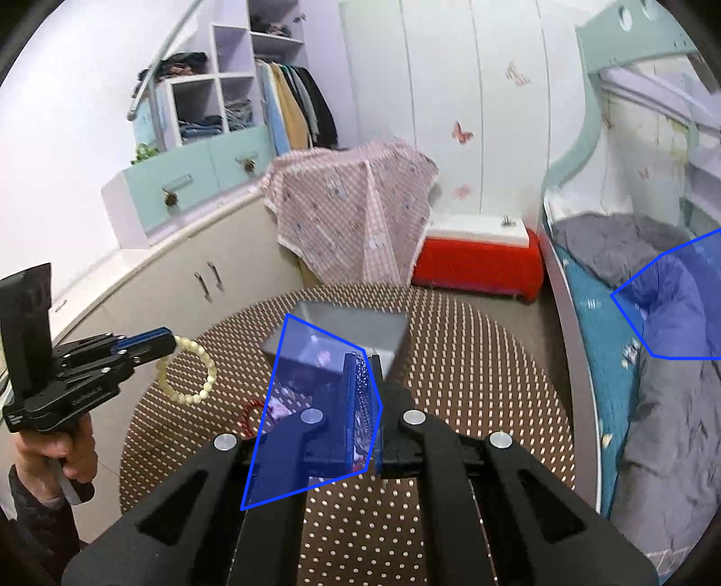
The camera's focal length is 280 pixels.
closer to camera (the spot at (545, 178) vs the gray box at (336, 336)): The gray box at (336, 336).
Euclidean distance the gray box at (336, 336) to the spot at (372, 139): 59 inches.
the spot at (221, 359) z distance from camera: 15 inches.
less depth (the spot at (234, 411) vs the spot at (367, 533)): The spot at (367, 533).
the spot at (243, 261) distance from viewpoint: 41 inches.
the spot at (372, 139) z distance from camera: 59 inches.
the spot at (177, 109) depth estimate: 31 inches.
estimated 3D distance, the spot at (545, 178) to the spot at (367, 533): 67 inches.
